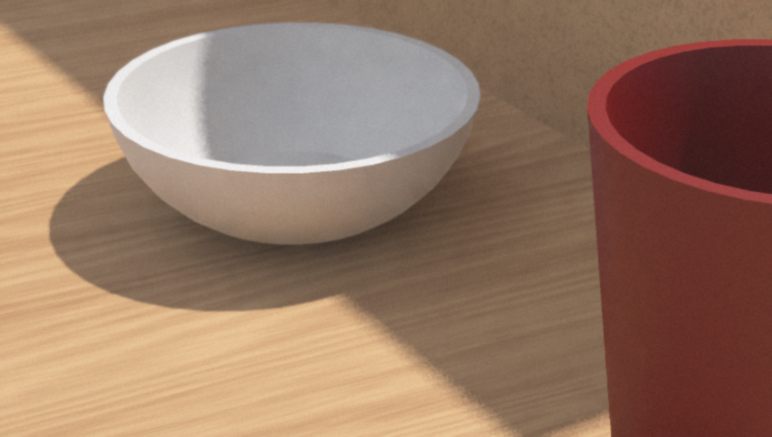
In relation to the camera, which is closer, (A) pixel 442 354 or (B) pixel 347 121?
(A) pixel 442 354

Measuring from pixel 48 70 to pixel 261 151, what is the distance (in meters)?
0.093

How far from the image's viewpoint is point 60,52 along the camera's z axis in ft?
1.638

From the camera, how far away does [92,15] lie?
0.527m

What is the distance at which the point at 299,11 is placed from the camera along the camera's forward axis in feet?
1.741

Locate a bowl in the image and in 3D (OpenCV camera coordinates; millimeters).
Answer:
[292,123], at (-24, -25, 433)

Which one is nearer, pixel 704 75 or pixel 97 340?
pixel 704 75

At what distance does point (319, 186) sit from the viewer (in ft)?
1.179

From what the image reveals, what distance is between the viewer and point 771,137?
300mm

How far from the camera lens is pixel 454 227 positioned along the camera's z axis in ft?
1.315

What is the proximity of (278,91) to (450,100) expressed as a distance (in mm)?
51

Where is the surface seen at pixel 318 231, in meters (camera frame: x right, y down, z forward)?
(-0.015, 0.003, 0.374)

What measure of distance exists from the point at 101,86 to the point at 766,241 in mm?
273

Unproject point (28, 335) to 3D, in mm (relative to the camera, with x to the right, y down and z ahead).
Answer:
(-77, 25, 356)

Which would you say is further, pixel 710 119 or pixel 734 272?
pixel 710 119

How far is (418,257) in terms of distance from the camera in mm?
387

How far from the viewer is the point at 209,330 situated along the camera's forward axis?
35.8 centimetres

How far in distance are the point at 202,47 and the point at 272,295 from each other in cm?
8.5
